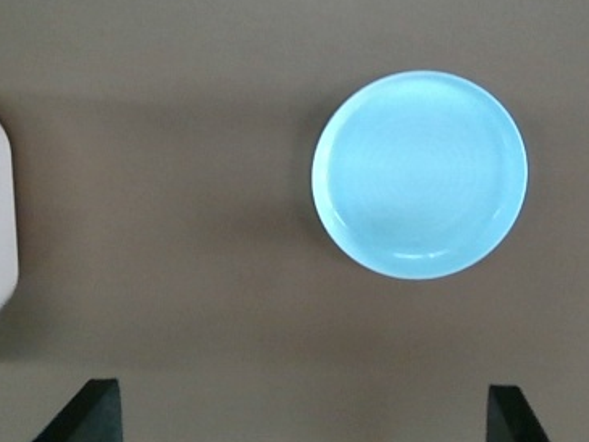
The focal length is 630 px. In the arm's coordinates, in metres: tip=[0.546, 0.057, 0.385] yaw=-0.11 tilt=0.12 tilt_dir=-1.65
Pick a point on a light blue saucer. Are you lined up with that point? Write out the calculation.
Light blue saucer: pixel (420, 157)
Spot straight below the gripper: (331, 139)
Offset right in the picture ≈ 0.077 m
Offset up in the picture ≈ -0.021 m
Picture right, in the arm's axes = (cos(yaw), sin(yaw)) = (cos(-0.11), sin(-0.11)) = (0.994, -0.110)
Picture up, in the arm's axes = (-sin(yaw), cos(yaw)) = (0.110, 0.994)
Move = offset right * picture right + offset up * picture up = 0.077 * (0.994, -0.110) + (-0.021) * (0.110, 0.994) = (0.074, -0.029) m
New position = tip + move = (0.546, 0.057) + (0.074, -0.029) = (0.620, 0.028) m
Distance to move = sqrt(0.074^2 + (-0.029)^2) = 0.079 m
Lined up (within 0.02 m)? 0.079 >= 0.02, so no
